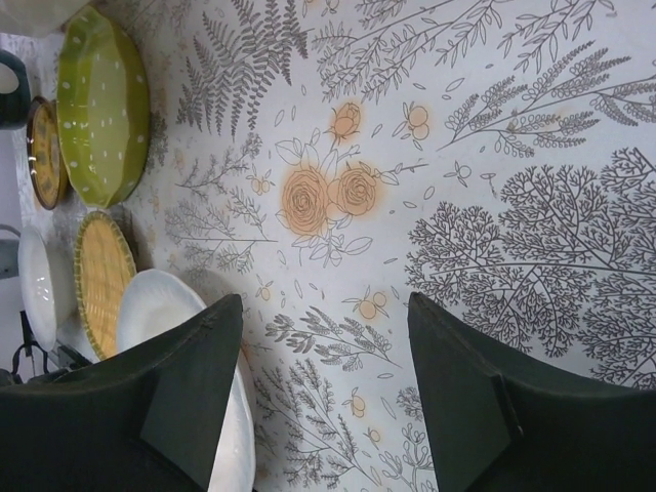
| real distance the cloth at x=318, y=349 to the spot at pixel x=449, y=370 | 169mm |
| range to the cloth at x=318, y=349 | 259mm |
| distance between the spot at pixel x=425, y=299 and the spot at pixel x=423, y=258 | 71mm |
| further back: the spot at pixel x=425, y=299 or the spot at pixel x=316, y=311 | the spot at pixel x=316, y=311 |
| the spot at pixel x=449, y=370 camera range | 98mm |
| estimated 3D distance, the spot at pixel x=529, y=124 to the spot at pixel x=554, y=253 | 54mm |
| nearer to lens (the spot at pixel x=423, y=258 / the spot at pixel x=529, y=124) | the spot at pixel x=529, y=124 |
